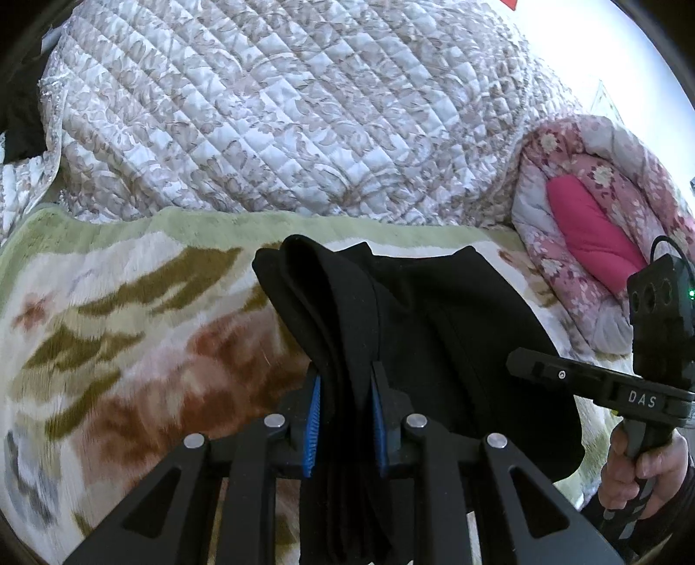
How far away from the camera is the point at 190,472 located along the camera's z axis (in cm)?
5.1

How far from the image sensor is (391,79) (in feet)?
0.93

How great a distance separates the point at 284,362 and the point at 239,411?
55 mm

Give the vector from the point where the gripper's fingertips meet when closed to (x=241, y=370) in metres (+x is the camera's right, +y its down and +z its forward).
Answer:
(-0.077, 0.019, 0.057)

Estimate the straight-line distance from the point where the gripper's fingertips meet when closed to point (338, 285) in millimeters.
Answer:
41

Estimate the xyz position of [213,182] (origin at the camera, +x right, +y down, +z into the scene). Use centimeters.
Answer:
(-17.4, -15.5, 30.4)

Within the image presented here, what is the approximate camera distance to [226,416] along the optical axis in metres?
0.16

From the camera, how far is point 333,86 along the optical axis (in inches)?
11.19

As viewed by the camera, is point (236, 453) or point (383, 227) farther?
point (383, 227)

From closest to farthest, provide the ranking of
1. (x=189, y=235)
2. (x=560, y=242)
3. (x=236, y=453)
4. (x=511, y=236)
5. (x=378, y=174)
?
(x=236, y=453) → (x=189, y=235) → (x=378, y=174) → (x=560, y=242) → (x=511, y=236)

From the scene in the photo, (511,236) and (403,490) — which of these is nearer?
(403,490)

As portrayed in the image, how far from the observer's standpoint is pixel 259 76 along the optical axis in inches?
9.80

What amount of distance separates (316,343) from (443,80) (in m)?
0.41

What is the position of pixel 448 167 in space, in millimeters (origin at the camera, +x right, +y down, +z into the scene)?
(183, -227, 397)

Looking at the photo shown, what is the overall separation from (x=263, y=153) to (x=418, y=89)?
0.801ft

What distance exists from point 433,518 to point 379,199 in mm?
414

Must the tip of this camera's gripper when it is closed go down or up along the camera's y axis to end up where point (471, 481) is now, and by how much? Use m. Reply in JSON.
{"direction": "down", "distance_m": 0.020}

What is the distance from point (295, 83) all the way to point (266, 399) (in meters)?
0.38

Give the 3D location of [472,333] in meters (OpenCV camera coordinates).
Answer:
(0.087, 0.023, 0.164)

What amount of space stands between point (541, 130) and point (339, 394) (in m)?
0.60

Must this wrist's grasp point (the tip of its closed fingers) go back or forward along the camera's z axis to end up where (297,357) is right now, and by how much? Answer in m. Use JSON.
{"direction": "forward", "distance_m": 0.085}

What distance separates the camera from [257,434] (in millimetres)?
70

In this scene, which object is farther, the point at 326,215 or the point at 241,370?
the point at 326,215

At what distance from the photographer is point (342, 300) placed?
0.13 metres

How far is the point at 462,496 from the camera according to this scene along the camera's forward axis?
0.04 m

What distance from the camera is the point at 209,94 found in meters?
0.23

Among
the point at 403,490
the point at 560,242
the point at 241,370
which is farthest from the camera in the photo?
the point at 560,242
